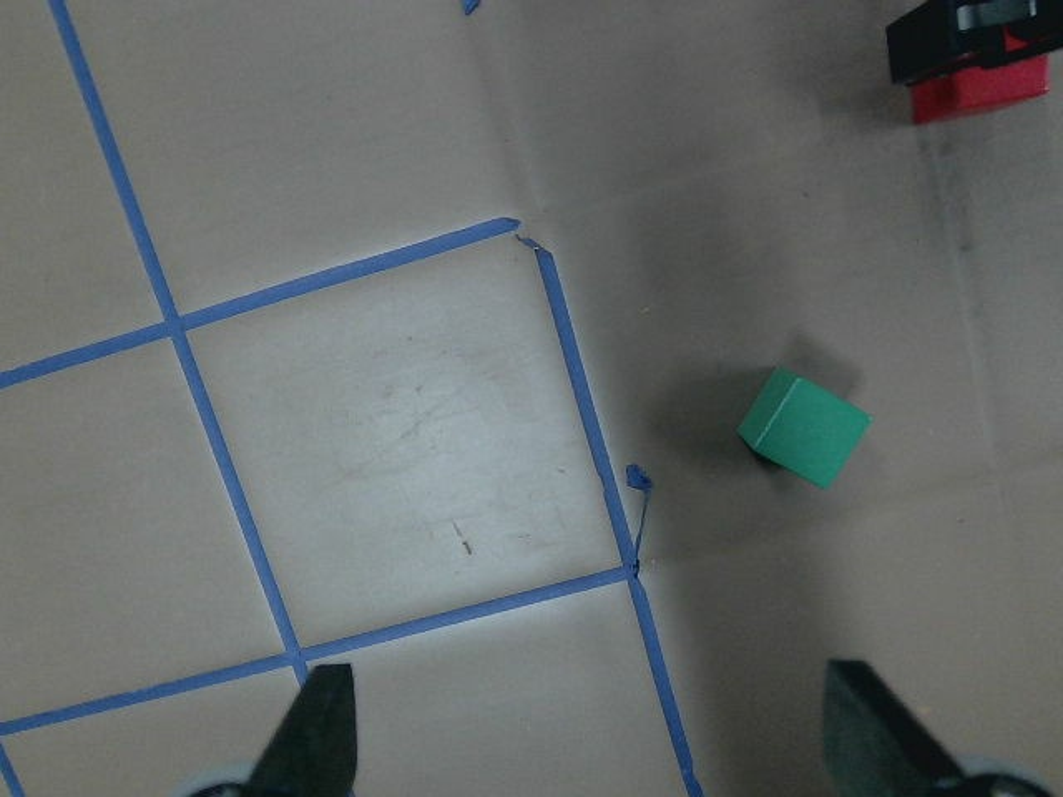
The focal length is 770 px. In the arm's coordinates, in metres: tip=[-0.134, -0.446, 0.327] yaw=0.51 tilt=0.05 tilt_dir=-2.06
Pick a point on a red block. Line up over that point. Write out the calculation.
Red block: at (975, 90)
Spot straight below the gripper: (581, 418)
Gap right in the image: about 0.207 m
Gap up in the image: about 0.179 m
Image right, in the arm's axes = (cos(yaw), sin(yaw)) = (cos(0.51), sin(0.51)) = (0.873, 0.488)
Image up, in the arm's axes = (-sin(yaw), cos(yaw)) = (-0.488, 0.873)
Move = gap right * image right + gap up * image up = 0.207 * (0.873, 0.488) + 0.179 * (-0.488, 0.873) = (0.093, 0.257) m
Target = tip + move = (-0.134, -0.446) + (0.093, 0.257) = (-0.041, -0.189) m
Distance to move = sqrt(0.093^2 + 0.257^2) = 0.273 m
Lined up already (within 0.02 m)? 0.273 >= 0.02, so no
